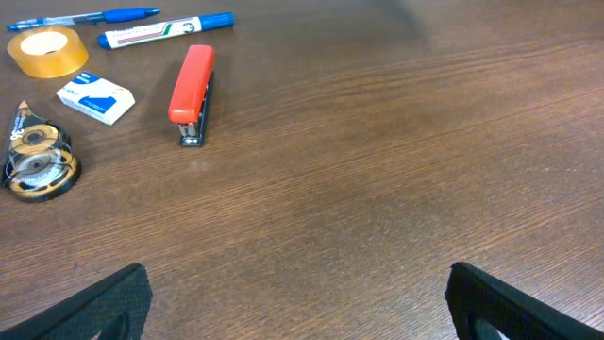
[request] Should the operator aim the camera further left or right to push the red stapler out of the frame sooner?
A: right
B: left
[reply] A
[request] Trimming a strip off just one side edge, which side, right or left, would you crop to cut out the red stapler but keep the tape dispenser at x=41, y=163?
A: left
B: right
[reply] B
[request] Reading the image from its top edge downward, does the tape dispenser come after the red stapler?
A: no
B: yes
[reply] B
[request] In top-left-origin pixel coordinates, is the y of the tape dispenser minus the y of the red stapler positive or negative?
A: positive
B: negative
[reply] A
[request] From the camera's view, to sweep the tape dispenser away from the gripper, do you sweep to the left?
A: no
B: yes
[reply] B
